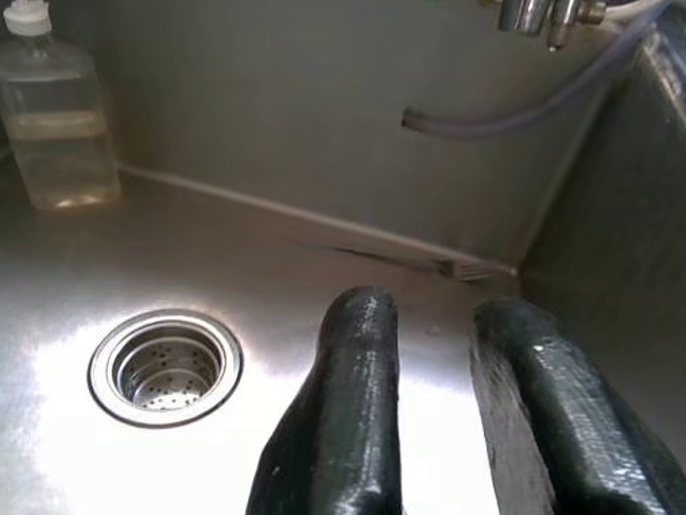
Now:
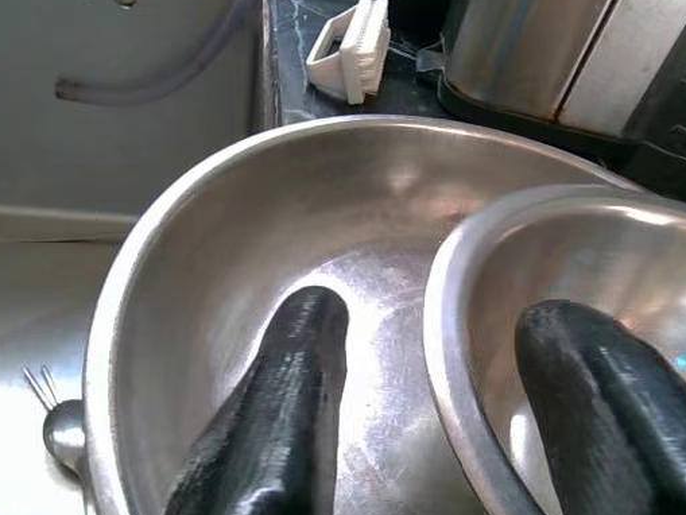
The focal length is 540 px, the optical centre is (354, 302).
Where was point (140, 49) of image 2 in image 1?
[495, 89]
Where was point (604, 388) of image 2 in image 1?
on the gripper
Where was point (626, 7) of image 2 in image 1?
out of view
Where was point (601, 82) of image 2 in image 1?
out of view
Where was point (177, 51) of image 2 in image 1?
[528, 95]
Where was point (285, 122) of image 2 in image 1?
out of view
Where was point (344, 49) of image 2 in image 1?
out of view
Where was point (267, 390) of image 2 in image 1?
on the gripper
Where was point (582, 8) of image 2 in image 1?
out of view
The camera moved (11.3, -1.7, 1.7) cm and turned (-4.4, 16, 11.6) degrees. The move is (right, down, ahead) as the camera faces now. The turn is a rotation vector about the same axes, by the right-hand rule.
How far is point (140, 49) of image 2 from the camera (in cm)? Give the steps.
Match in image 1: (495, 89)
Lens distortion: small
Corrected for the turn = (495, 89) rotated by (4.4, -16, -11.6) degrees = (294, 36)
Parallax in x = 294 - 140 = 154 px
Pixels from centre = 294 - 354 = -60 px
Depth = (focal length · move right - pixels from centre · move ahead) / parallax = (540 · 11.3 - (-60) · 1.7) / 154 = (6102 - (-102)) / 154 = 6204 / 154 = 40.3 cm
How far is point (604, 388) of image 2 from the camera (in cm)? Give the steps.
Match in image 1: it moves with the camera, so can't triangulate
Depth by eye ≈ 7.0 cm
